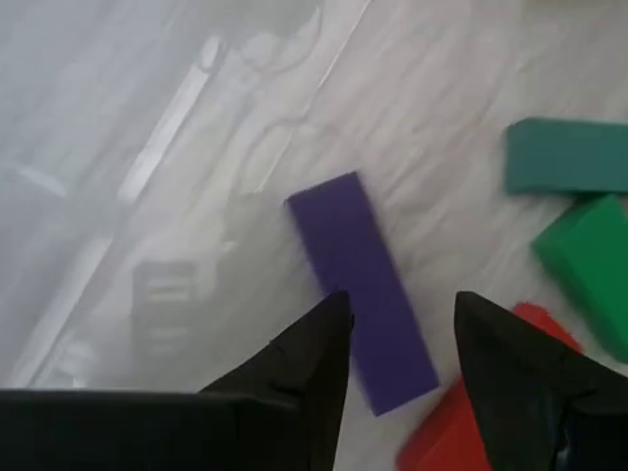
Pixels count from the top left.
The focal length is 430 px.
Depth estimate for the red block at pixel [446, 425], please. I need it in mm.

142 millimetres from the camera.

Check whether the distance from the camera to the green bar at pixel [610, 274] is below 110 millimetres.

no

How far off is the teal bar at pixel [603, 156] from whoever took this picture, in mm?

Maybe 142 millimetres.

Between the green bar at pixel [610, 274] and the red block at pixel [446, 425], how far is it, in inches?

Around 3.1 inches.

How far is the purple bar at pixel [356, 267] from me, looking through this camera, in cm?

13.7 centimetres or so.

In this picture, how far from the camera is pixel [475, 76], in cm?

The depth is 15.0 centimetres.

